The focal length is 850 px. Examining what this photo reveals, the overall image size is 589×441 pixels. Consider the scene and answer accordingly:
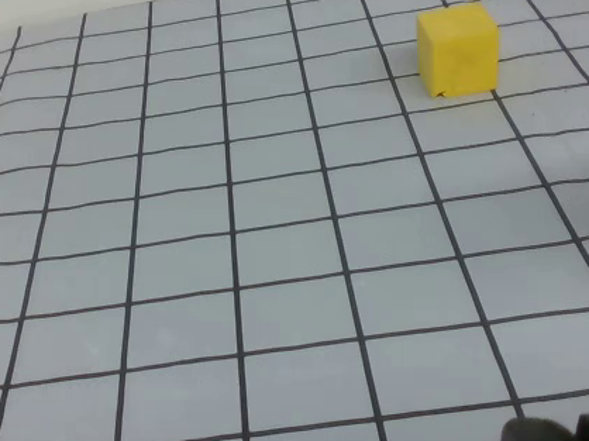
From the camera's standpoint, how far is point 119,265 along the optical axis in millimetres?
387

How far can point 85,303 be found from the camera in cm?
36.8

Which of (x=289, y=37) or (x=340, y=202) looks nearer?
(x=340, y=202)

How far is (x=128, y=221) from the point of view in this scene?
1.353ft

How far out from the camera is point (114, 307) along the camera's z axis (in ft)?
1.19

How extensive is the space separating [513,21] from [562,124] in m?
0.12

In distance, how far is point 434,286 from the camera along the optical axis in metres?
0.36

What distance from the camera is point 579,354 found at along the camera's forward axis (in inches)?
12.66

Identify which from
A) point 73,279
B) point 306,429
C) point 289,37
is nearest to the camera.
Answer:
point 306,429

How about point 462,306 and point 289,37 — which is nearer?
point 462,306

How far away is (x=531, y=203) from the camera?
392mm

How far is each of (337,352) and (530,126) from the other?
0.18m

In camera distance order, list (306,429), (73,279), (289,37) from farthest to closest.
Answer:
(289,37) → (73,279) → (306,429)

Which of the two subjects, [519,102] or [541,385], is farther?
[519,102]

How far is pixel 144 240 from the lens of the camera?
0.40 m

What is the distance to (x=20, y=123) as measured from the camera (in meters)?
0.50

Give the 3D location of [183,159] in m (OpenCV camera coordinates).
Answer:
(-0.058, -0.032, 0.451)

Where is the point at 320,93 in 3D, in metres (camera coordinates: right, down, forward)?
(0.014, -0.072, 0.490)

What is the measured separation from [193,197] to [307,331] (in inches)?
4.43

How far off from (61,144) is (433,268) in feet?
0.75

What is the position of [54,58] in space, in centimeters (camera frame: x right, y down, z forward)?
(-15.8, -10.7, 56.2)

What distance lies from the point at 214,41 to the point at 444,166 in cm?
20.4

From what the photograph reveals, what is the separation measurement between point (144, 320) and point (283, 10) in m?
0.29
